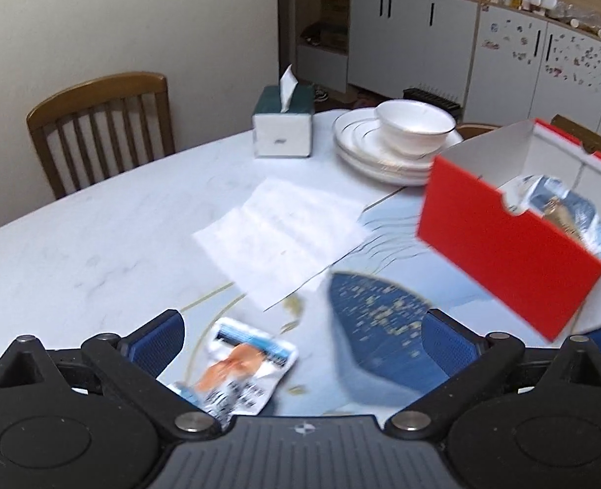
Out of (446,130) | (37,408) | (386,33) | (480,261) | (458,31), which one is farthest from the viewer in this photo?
(386,33)

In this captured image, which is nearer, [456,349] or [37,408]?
[37,408]

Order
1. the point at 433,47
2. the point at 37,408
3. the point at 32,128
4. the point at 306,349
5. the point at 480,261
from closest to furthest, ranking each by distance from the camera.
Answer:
the point at 37,408 → the point at 306,349 → the point at 480,261 → the point at 32,128 → the point at 433,47

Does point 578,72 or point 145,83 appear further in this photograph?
point 578,72

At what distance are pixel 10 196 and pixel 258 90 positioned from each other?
0.997 m

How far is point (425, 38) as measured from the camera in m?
1.952

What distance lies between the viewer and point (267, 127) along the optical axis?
53.4 centimetres

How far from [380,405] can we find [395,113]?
41.4 cm

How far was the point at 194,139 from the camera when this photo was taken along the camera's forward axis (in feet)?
4.228

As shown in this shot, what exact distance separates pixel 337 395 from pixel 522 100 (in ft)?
6.646

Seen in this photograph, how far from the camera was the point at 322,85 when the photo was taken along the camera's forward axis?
290.1cm

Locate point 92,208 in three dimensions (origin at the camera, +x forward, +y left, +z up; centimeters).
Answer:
(46.9, 29.8, 4.8)

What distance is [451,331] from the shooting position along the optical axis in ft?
0.379

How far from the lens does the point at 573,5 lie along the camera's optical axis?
1.262 metres

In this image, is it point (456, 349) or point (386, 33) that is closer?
point (456, 349)

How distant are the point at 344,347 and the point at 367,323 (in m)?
0.036

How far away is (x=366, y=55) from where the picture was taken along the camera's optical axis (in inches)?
93.86

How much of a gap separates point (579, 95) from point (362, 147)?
1.690m

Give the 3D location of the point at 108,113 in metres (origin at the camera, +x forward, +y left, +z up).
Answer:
(0.993, 0.603, 0.403)

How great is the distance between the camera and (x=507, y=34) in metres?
1.533

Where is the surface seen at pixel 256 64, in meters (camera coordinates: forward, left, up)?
(1.270, 0.168, 0.673)

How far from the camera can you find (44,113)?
2.728 feet

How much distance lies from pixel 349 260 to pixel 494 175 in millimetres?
266
